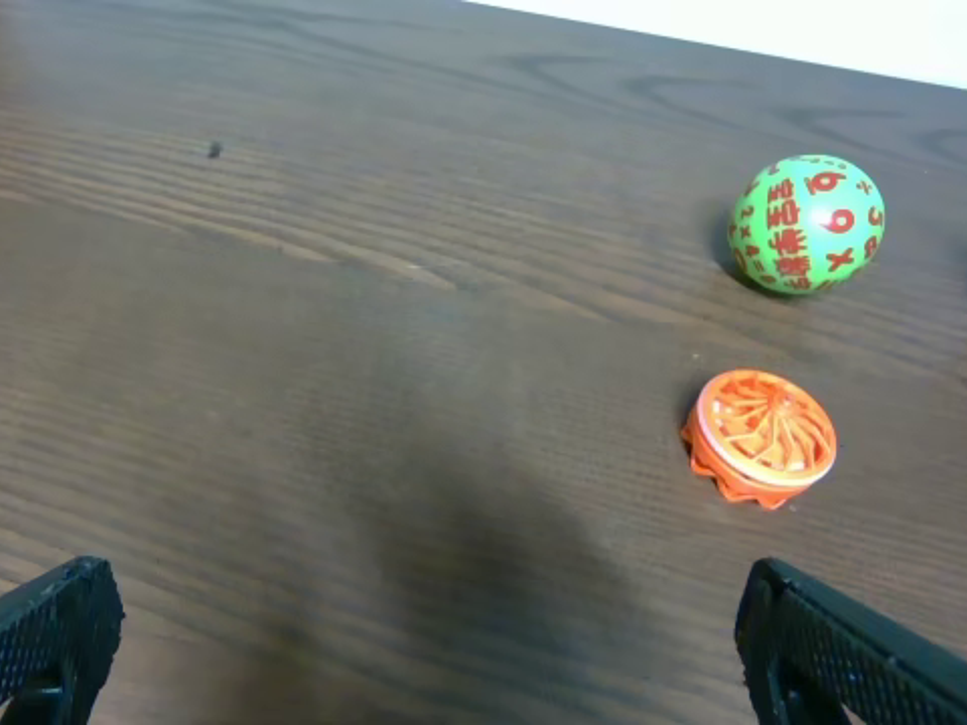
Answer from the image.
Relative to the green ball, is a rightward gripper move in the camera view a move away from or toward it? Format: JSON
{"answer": "toward"}
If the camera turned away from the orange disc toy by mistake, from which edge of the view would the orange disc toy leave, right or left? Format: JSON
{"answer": "right"}
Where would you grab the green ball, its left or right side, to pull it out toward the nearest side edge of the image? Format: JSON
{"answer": "right"}
